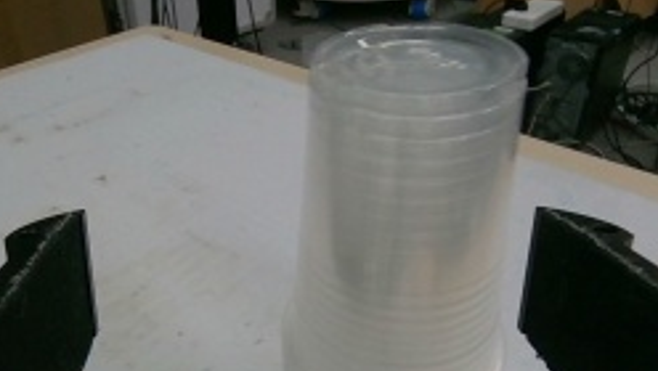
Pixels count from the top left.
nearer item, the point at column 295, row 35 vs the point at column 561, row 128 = the point at column 561, row 128
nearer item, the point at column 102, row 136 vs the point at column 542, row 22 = the point at column 102, row 136
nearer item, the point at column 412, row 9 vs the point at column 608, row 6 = the point at column 608, row 6
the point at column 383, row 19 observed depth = 311 cm
